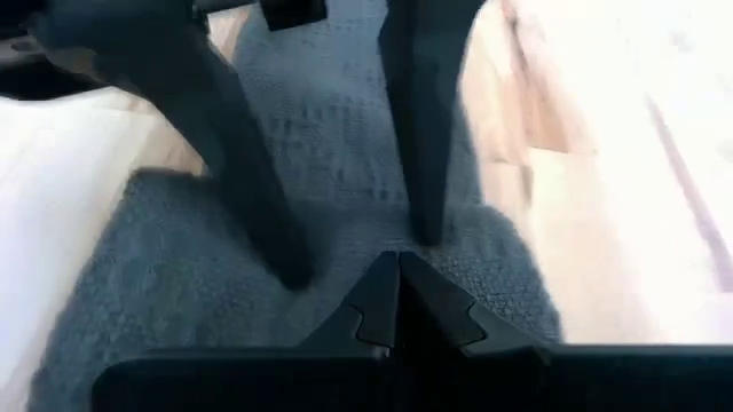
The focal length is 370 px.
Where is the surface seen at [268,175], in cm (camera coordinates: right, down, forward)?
(-2.6, -0.8, 9.9)

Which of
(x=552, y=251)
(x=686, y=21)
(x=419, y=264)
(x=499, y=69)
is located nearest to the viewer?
(x=419, y=264)

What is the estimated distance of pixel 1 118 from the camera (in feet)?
0.523

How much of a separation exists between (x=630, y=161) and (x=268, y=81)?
18.6 cm

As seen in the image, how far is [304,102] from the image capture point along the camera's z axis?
0.540 ft

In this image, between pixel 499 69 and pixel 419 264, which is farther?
pixel 499 69

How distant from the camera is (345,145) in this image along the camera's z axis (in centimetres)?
15.4

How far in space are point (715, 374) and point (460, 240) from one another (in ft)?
0.323

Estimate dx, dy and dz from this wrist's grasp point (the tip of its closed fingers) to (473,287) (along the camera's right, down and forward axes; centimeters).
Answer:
(2.4, 0.8, 1.2)

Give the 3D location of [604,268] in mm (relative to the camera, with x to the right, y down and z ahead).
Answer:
(101, 26, 156)

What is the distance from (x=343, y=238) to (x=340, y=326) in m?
0.069

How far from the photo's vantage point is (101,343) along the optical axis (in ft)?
0.360

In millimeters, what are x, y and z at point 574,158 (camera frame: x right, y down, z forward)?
(105, -25, 187)

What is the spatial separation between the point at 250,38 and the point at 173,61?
0.378 feet

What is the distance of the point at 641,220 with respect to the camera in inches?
6.78

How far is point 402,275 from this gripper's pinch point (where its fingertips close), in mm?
22

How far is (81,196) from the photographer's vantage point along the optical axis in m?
0.145

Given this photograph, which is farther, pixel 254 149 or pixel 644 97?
pixel 644 97

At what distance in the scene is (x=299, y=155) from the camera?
151 millimetres

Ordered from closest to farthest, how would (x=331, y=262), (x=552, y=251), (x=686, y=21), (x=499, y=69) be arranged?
(x=331, y=262) → (x=552, y=251) → (x=499, y=69) → (x=686, y=21)

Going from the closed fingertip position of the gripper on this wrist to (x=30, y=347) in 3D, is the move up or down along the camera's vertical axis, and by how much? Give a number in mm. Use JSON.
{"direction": "down", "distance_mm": 25}

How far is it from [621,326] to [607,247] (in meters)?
0.035

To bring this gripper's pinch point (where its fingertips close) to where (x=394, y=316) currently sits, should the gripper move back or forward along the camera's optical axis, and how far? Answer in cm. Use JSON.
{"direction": "back", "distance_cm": 4.1}

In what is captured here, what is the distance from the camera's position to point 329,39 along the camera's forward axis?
0.624ft

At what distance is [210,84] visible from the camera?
8.8 centimetres

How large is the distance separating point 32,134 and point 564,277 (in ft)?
0.760

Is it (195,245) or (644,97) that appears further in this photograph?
(644,97)
